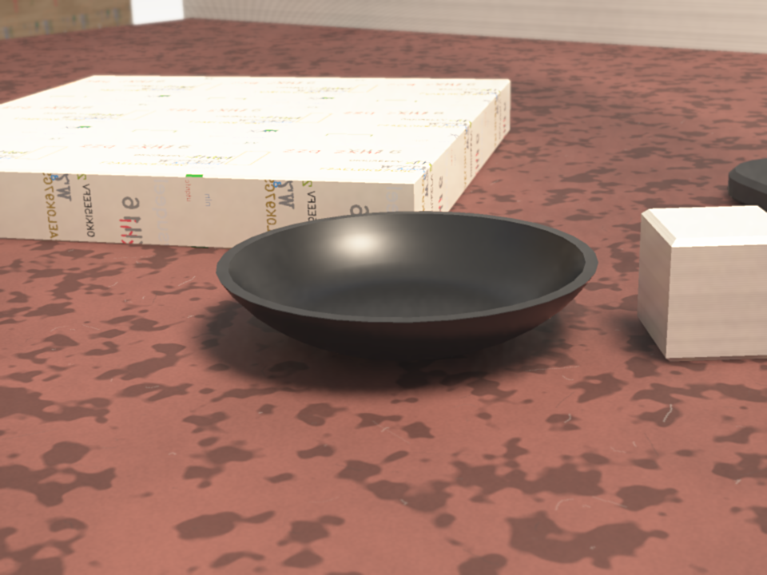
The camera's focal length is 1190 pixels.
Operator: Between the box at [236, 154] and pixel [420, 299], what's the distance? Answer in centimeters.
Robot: 11.3 centimeters
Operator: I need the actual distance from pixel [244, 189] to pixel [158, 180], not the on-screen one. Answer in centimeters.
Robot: 2.8 centimeters
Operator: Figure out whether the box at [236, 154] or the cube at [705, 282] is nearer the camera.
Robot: the cube
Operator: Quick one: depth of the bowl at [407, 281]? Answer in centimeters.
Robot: 31.9 centimeters
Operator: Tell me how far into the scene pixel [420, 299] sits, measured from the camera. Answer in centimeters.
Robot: 30.5 centimeters
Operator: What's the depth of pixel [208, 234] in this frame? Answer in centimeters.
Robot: 36.8 centimeters
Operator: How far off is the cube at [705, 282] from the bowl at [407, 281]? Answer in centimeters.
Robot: 8.6 centimeters
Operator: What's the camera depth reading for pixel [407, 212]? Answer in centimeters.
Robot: 33.3 centimeters
